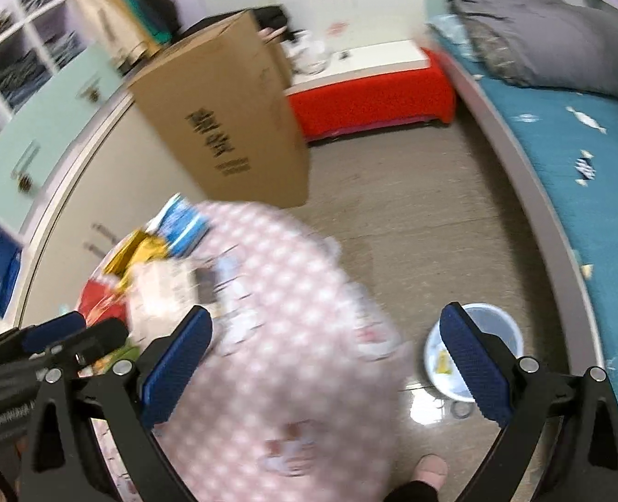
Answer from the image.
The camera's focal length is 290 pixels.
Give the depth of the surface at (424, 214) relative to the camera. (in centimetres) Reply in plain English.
The surface at (424, 214) lies at roughly 107.4 centimetres from the camera.
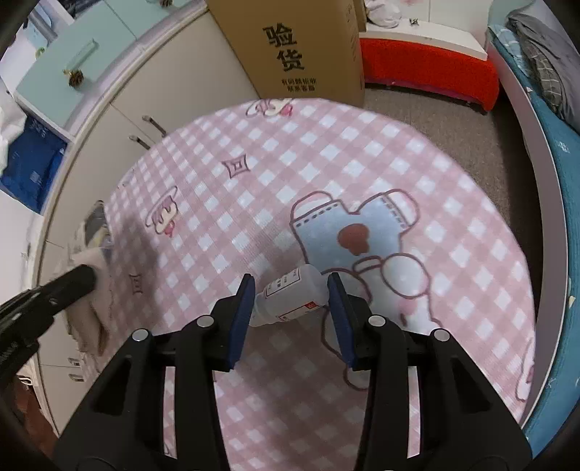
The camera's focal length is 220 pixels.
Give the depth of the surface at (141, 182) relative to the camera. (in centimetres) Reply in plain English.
The surface at (141, 182) lies at roughly 23.4 centimetres from the camera.
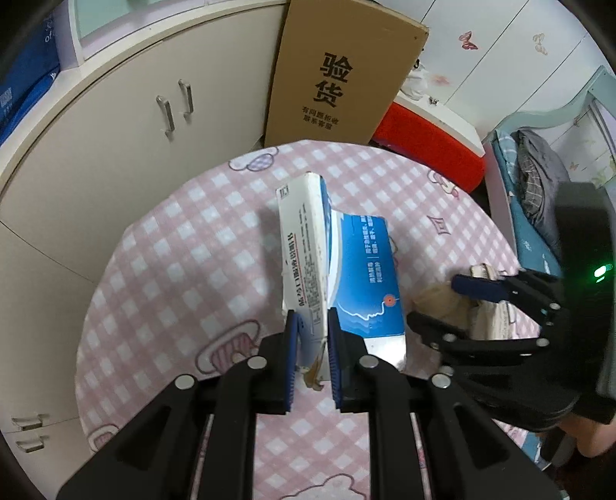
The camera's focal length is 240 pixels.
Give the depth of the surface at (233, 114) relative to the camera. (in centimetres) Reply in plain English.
The surface at (233, 114) lies at roughly 65.1 centimetres from the camera.
